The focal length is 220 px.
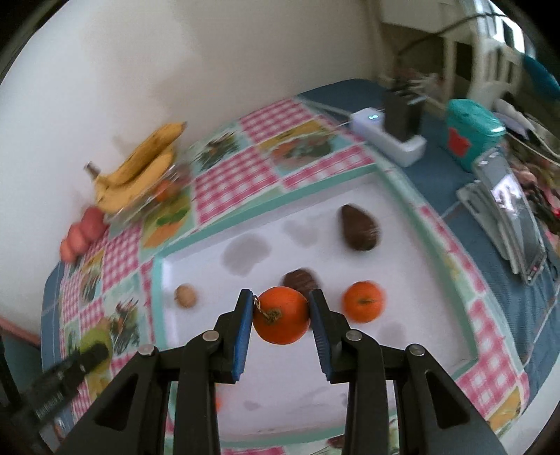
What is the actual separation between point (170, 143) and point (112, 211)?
0.516ft

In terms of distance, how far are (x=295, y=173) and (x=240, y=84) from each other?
0.272 m

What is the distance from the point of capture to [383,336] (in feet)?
0.542

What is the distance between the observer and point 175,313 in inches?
9.18

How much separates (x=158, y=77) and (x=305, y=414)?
56.3cm

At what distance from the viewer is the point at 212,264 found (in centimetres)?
24.9

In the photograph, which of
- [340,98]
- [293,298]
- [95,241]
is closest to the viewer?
[293,298]

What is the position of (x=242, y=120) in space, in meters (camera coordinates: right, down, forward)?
(-0.077, -0.255, 0.400)

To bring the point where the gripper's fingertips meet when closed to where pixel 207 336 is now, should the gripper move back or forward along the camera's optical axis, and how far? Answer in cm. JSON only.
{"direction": "back", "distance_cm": 5.3}

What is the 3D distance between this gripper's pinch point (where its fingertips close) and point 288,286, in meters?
0.055

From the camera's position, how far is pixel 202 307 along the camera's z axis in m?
0.227

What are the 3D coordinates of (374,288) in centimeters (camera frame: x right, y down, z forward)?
(7.9, 4.0, 16.2)

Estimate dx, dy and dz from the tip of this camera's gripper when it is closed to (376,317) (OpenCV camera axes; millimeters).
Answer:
(80, 28, 29)

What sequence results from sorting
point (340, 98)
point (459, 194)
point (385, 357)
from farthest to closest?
point (340, 98), point (459, 194), point (385, 357)

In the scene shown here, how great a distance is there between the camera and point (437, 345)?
0.143m

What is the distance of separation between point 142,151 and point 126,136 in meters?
0.131

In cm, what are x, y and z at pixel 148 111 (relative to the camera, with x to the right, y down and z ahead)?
(-27.0, -26.7, 32.3)

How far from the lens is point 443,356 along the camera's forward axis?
0.443ft

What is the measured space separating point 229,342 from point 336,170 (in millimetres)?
243

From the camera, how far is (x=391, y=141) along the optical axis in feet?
0.779

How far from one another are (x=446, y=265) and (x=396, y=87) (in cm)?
20.8

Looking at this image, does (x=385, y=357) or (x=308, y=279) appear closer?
(x=385, y=357)

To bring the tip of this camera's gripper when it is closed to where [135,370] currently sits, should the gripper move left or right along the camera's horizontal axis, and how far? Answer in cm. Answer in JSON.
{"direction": "left", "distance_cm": 5.0}

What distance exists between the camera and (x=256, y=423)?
154mm

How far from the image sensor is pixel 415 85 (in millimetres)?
311

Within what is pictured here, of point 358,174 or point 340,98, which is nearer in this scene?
point 358,174

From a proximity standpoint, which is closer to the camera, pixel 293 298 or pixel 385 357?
pixel 385 357
